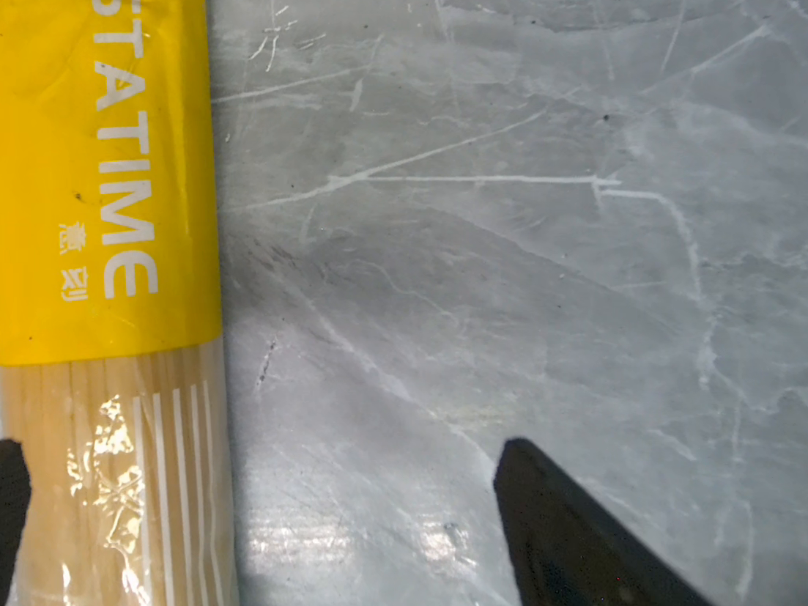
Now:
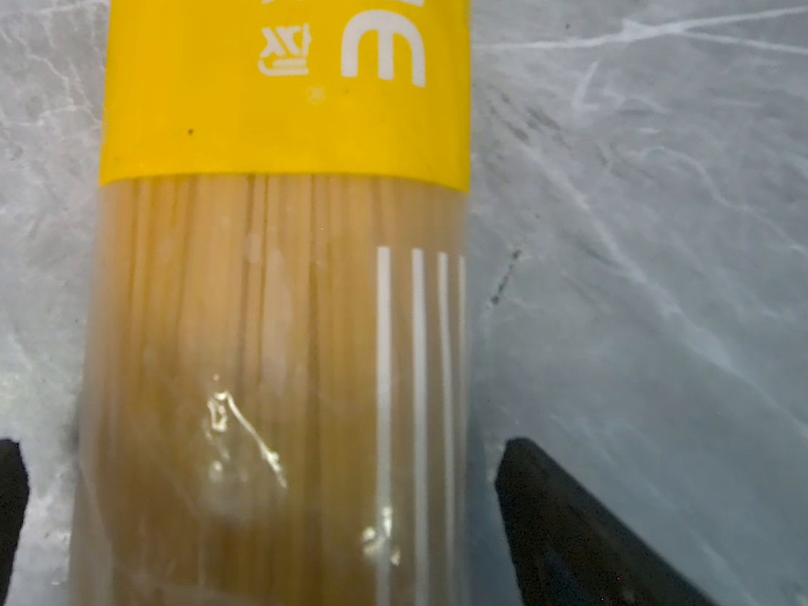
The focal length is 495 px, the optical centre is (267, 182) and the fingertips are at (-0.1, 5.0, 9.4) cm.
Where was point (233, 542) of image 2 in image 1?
[75, 569]
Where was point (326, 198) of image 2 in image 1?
[106, 371]
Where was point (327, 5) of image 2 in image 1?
[95, 253]
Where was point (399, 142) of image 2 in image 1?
[142, 332]
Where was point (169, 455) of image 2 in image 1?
[42, 524]
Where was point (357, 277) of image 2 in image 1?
[124, 416]
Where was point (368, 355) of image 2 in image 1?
[131, 461]
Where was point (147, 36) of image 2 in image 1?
[2, 274]
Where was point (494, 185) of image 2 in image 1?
[255, 302]
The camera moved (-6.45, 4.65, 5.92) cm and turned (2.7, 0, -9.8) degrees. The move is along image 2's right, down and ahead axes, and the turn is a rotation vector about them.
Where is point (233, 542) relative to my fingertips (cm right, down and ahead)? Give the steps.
Same point in image 1: (75, 569)
Lens distortion: small
Corrected for the turn = (75, 569) rotated by (-2.7, 0, 9.8) degrees = (0, 567)
Parallax in x = 0 - 233 = -233 px
Pixels from centre = 0 - 267 = -267 px
Depth = (focal length · move right - pixels from centre · move ahead) / parallax = (495 · (-6.45) - (-267) · 5.92) / (-233) = (-3192.75 - (-1580.64)) / (-233) = -1612.11 / (-233) = 6.9 cm
Right of the camera ≈ -0.5 cm
Down from the camera ≈ 4.7 cm
From the fingertips = (right, down, depth) - fingertips = (-0.5, 4.7, 6.9) - (-0.1, 5.0, 9.4) = (-0.4, -0.3, -2.5) cm
Between the fingers? maybe
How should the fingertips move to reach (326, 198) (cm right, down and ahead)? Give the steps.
Same point in image 1: (106, 371)
Lens distortion: small
Corrected for the turn = (106, 371) rotated by (-2.7, 0, 9.8) degrees = (71, 367)
Parallax in x = 71 - 326 = -255 px
Pixels from centre = 71 - 267 = -196 px
Depth = (focal length · move right - pixels from centre · move ahead) / parallax = (495 · (-6.45) - (-196) · 5.92) / (-255) = (-3192.75 - (-1160.32)) / (-255) = -2032.43 / (-255) = 8.0 cm
Right of the camera = (x - centre x) · depth / focal length = (326 - 267) · 8.0 / 495 = 1.0 cm
Down from the camera = (y - centre y) · depth / focal length = (198 - 182) · 8.0 / 495 = 0.3 cm
From the fingertips = (right, down, depth) - fingertips = (1.0, 0.3, 8.0) - (-0.1, 5.0, 9.4) = (1.1, -4.7, -1.4) cm
Between the fingers? no
